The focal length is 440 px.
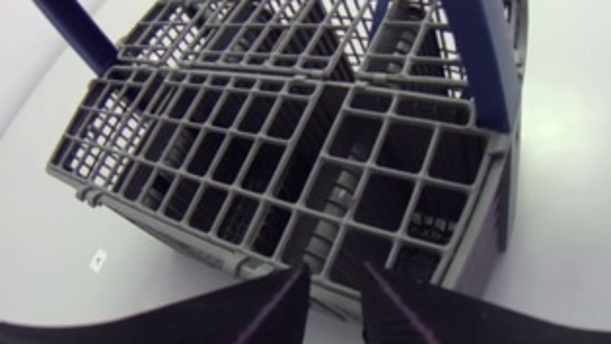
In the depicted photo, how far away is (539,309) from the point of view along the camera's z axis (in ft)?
0.642

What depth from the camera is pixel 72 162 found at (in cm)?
21.5

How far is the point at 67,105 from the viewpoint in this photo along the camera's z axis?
49.1cm

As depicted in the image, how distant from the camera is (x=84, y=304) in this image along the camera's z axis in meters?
0.319

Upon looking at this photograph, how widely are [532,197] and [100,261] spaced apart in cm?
32.5

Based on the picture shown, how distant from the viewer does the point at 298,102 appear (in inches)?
6.46

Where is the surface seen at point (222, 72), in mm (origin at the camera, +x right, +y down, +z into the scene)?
(-36, -43, 185)

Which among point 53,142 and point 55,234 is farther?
point 53,142

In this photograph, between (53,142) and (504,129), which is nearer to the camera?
(504,129)

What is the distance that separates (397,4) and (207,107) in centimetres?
9.3

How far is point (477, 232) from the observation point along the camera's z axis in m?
0.118

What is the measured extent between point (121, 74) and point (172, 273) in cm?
14.4

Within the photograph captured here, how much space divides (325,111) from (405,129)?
0.105 ft

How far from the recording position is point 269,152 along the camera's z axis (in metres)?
0.162

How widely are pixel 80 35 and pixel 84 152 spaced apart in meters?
0.064

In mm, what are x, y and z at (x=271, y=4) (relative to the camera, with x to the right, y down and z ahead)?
(-18, -84, 211)

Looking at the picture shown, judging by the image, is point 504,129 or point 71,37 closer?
point 504,129

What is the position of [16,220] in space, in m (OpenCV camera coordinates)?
(-0.328, 0.057, 0.421)

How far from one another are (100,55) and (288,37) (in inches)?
4.72

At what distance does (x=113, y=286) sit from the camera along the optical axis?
1.036 ft

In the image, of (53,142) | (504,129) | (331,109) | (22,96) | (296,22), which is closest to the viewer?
(504,129)

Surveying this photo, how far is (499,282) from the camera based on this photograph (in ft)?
0.696

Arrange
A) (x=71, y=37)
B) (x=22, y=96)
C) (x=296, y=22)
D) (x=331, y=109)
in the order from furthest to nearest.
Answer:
(x=22, y=96) > (x=71, y=37) > (x=296, y=22) > (x=331, y=109)
